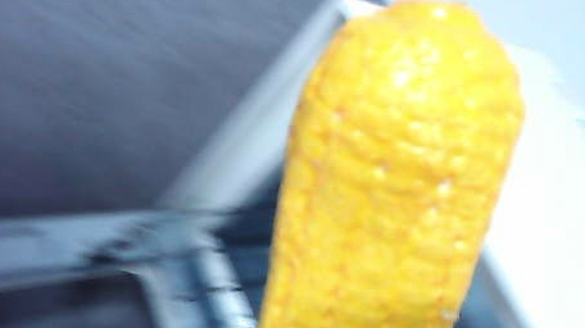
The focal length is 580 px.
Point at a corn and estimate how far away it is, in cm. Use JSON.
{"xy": [406, 123], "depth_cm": 8.5}
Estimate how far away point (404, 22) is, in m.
0.088
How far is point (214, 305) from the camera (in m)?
0.332
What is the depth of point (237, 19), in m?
0.583
